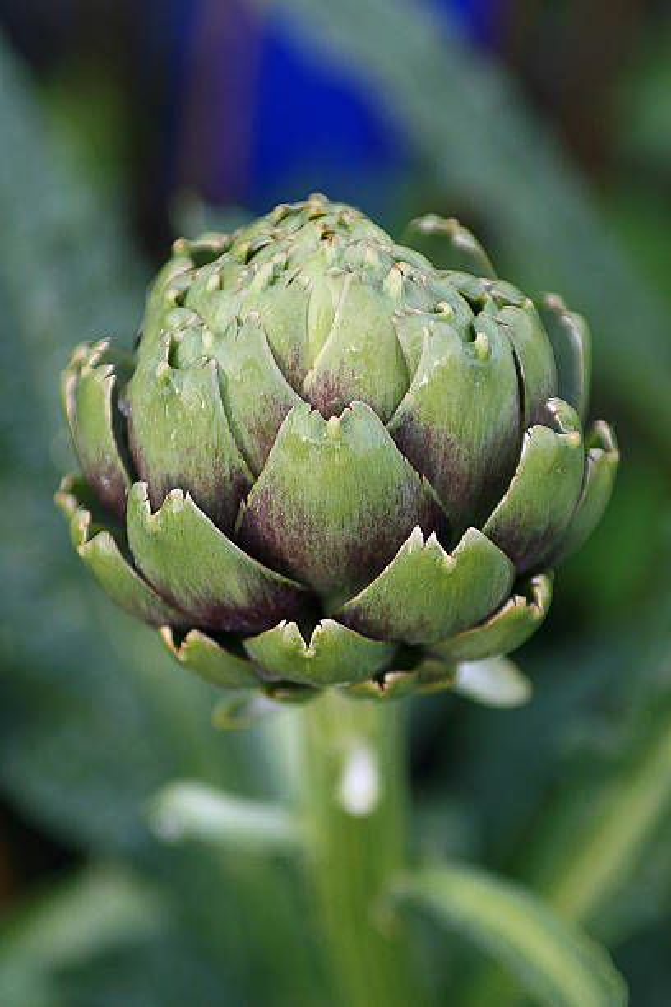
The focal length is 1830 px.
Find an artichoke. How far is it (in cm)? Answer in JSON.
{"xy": [333, 458], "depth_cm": 30.4}
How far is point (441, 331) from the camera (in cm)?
30.9
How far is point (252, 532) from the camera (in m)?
0.316
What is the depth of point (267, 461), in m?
0.311
